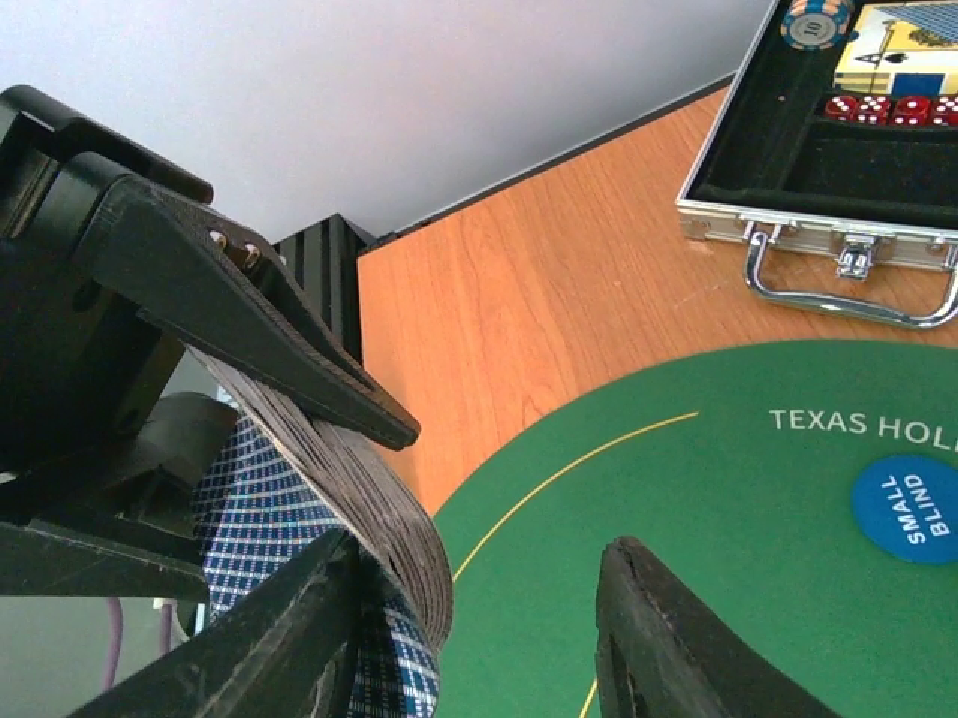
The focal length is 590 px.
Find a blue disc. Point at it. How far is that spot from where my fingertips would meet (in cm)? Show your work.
Where the fingertips would meet: pixel (487, 555), depth ≈ 9.6 cm
Blue disc: pixel (906, 494), depth ≈ 26.2 cm
Forward = object depth - fingertip depth = 26.2 - 9.6 = 16.6 cm
Right of the fingertips ≈ 19.2 cm
Down from the fingertips ≈ 3.0 cm
Total distance = √(forward² + right² + down²) = √(16.6² + 19.2² + 3.0²) = 25.6 cm
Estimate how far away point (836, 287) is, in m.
0.327
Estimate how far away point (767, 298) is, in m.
0.334
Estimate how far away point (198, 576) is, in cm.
12.9
